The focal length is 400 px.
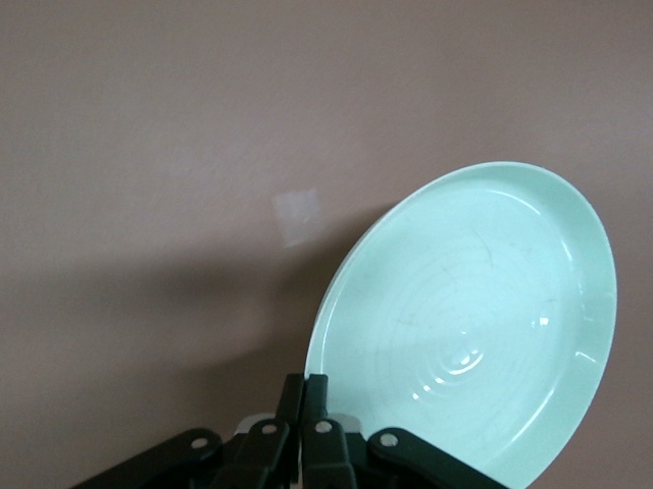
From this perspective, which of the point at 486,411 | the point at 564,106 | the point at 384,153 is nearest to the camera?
the point at 486,411

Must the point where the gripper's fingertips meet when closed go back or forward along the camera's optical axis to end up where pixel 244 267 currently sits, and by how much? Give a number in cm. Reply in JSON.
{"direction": "forward", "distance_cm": 5.7}

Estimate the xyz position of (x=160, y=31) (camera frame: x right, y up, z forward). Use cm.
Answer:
(-8.7, 11.3, 20.3)

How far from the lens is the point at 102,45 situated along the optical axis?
197 mm

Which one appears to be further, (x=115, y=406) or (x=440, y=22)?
(x=440, y=22)

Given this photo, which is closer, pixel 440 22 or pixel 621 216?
pixel 440 22

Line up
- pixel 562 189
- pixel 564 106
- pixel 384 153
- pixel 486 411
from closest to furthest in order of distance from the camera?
1. pixel 562 189
2. pixel 486 411
3. pixel 384 153
4. pixel 564 106

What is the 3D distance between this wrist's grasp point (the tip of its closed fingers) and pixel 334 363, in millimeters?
19

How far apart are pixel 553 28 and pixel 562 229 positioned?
158 mm

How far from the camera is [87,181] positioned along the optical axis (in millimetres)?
199

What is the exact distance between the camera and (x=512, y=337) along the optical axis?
198mm

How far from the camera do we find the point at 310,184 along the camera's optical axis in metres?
0.227

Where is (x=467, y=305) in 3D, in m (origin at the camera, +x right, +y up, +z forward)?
(0.065, -0.026, 0.185)

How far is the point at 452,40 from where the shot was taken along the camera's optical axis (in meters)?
0.243

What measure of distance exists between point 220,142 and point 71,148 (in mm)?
73

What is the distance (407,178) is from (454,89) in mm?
65

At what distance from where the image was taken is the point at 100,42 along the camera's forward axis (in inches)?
7.73

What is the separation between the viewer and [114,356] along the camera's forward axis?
0.207m

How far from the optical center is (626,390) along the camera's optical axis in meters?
0.295

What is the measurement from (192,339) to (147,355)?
0.024 m

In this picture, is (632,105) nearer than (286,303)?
No

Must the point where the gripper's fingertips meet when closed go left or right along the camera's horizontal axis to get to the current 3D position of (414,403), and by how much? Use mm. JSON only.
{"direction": "right", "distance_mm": 50}

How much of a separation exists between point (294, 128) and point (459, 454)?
7.65 inches

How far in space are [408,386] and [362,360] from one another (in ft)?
0.098

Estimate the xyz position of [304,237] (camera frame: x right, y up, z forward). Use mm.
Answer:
(-14, 6, 228)

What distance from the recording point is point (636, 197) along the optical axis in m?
0.286

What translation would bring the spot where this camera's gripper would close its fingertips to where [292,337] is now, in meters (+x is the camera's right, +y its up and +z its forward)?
(-0.011, 0.011, 0.066)
